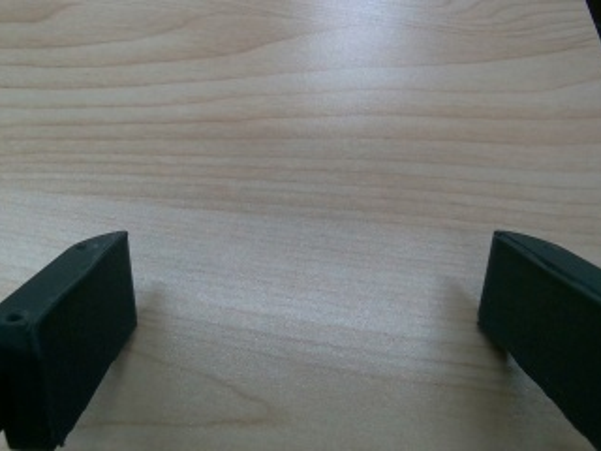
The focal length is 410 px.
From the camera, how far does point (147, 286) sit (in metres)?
0.103

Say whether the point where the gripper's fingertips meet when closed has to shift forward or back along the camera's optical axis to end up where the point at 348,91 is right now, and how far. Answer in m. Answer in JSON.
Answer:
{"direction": "forward", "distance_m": 0.026}

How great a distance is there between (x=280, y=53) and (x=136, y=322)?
104 mm

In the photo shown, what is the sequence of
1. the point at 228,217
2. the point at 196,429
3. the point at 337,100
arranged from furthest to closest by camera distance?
1. the point at 337,100
2. the point at 228,217
3. the point at 196,429

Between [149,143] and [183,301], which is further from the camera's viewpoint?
[149,143]

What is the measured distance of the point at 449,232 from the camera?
11.5cm

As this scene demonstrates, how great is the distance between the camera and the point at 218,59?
0.472ft

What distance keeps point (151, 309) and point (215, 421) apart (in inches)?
1.23

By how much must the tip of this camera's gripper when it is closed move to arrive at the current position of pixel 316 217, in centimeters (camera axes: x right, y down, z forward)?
(0.3, -0.9, 0.2)

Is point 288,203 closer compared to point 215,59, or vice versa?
point 288,203

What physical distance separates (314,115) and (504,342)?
0.084 meters

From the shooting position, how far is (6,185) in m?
0.115

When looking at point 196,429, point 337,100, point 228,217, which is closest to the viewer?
point 196,429

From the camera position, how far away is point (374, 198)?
0.391 ft

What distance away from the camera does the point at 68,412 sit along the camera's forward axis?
62 millimetres

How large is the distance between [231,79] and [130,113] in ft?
0.118

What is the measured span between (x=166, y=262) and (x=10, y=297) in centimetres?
4.8

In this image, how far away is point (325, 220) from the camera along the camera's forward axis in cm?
11.5

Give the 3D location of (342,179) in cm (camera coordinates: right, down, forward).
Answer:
(1.2, -1.4, 12.2)

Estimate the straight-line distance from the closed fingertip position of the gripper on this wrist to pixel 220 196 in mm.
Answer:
29

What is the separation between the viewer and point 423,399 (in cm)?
9.4

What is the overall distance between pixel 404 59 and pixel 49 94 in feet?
0.406

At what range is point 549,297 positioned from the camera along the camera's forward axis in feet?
0.235

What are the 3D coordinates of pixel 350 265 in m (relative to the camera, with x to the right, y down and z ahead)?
(0.013, 0.011, 0.109)

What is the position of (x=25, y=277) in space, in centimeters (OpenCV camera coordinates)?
(-7.2, 1.4, 10.2)

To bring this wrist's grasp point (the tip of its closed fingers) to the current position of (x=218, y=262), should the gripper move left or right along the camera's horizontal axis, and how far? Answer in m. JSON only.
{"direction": "left", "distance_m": 0.023}

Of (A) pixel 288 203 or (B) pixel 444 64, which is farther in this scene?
(B) pixel 444 64
